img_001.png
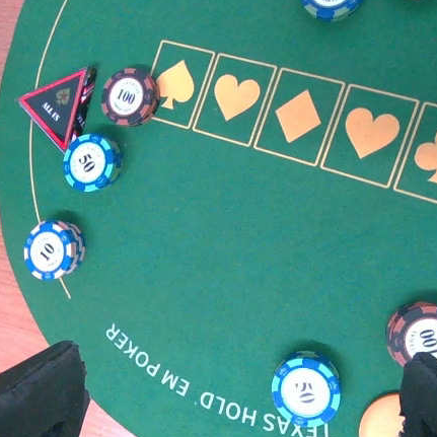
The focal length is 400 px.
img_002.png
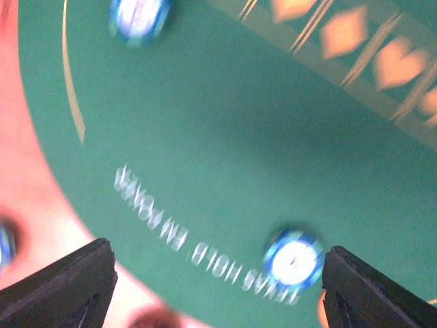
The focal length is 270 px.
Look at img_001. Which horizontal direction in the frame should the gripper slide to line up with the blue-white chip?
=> right
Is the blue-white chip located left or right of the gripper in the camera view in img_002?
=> right
